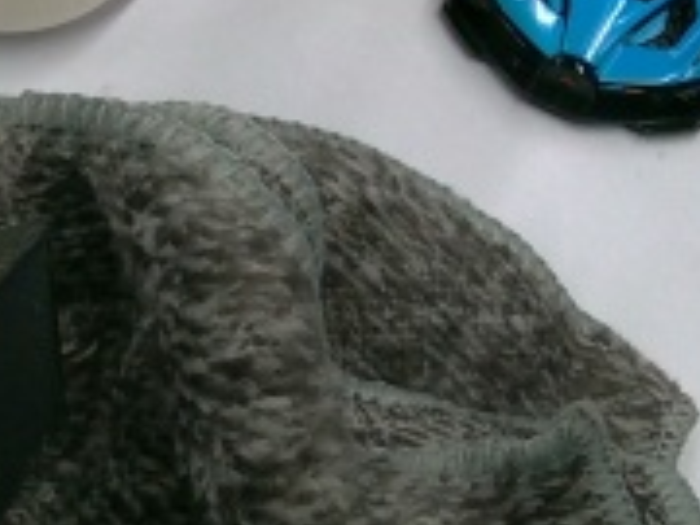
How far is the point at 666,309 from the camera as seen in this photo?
0.582 feet

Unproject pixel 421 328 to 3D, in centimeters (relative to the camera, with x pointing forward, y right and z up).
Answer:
(14.4, 1.2, -1.1)

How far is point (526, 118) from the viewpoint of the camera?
19.4cm

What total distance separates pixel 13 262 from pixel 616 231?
13.8cm

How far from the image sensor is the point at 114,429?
105 mm

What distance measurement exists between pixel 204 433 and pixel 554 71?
5.09 inches

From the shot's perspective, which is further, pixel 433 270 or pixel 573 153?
pixel 573 153

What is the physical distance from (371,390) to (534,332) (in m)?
0.04

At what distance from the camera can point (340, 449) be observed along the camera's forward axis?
91 millimetres

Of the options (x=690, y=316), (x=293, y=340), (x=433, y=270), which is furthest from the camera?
(x=690, y=316)

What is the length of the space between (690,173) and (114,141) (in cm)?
14.0

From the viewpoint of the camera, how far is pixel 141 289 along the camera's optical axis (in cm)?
9.6

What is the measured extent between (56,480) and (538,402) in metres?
0.09

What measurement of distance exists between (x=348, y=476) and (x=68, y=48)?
136mm

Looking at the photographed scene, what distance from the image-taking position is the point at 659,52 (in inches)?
7.24

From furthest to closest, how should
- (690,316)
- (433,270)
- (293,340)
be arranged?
(690,316)
(433,270)
(293,340)

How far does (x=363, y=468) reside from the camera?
96 millimetres

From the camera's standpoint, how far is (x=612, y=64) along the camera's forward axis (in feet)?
0.60

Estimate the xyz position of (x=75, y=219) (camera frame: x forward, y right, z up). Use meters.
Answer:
(0.106, -0.035, 0.005)

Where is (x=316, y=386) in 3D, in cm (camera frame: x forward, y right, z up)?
(9.2, -0.4, -1.3)

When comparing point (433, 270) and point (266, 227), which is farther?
point (433, 270)

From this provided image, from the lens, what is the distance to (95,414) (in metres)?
0.10
